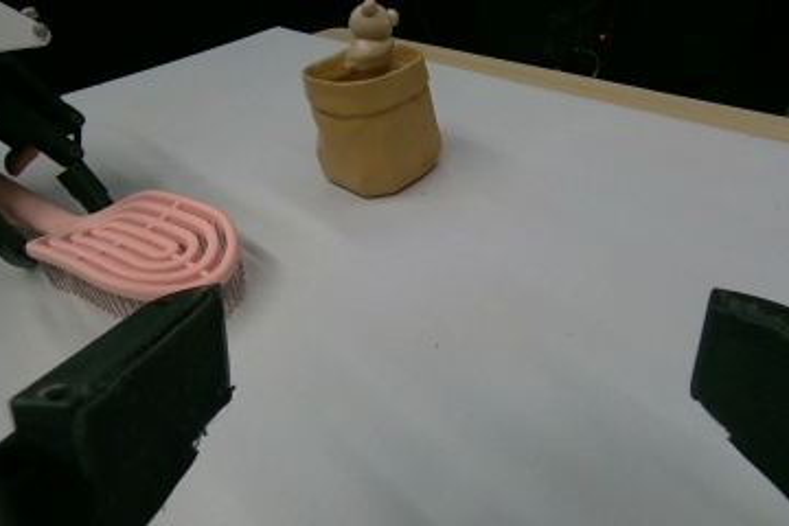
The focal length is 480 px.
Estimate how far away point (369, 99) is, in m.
0.269
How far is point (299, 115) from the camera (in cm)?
42.4
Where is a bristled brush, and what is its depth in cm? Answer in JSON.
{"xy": [139, 250], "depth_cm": 23.9}
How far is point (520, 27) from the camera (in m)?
1.412
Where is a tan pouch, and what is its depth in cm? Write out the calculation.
Location: (378, 147)
Edges: (365, 74), (387, 194)
Size in pixels = √((387 - 365)² + (194 - 74)²) = 122 px
Real size ≈ 7.6 cm
Distance from the camera = focal length × real size / size in pixels = 480 × 7.6 / 122 = 29.9 cm
